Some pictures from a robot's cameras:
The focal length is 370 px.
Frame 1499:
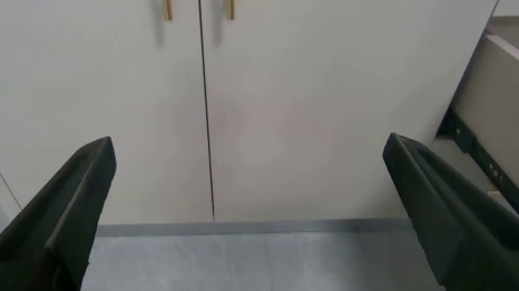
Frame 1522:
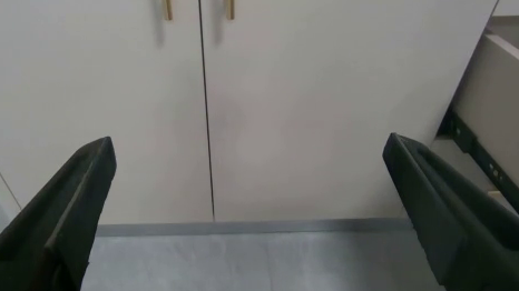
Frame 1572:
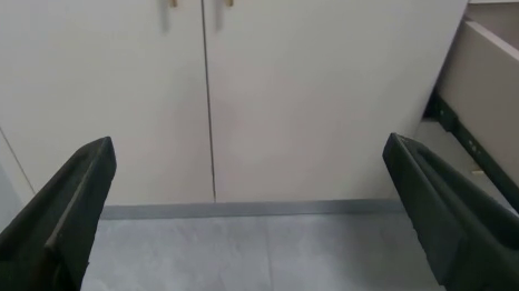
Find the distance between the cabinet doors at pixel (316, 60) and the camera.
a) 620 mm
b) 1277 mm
a)
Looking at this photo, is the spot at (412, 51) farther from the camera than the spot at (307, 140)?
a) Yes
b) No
b)
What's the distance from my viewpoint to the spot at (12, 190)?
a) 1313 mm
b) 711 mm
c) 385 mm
b)
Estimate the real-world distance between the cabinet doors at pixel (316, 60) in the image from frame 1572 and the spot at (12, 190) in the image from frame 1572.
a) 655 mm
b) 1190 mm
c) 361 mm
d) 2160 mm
a)
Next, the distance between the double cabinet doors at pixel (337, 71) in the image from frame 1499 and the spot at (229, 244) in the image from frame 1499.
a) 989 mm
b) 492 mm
b)
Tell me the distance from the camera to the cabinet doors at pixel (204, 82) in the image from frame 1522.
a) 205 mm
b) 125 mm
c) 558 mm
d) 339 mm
c)
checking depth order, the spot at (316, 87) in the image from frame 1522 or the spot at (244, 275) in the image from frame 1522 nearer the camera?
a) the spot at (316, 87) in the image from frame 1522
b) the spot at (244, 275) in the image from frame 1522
a)
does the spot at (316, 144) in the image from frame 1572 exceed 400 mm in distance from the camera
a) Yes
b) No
a)
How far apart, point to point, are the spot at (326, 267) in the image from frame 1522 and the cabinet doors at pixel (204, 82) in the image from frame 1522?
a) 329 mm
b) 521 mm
b)
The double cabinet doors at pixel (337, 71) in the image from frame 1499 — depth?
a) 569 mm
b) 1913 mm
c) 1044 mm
a)
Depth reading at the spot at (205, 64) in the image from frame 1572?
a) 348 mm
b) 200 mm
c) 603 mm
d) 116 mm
c)
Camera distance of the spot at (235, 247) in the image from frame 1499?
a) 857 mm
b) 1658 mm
a)
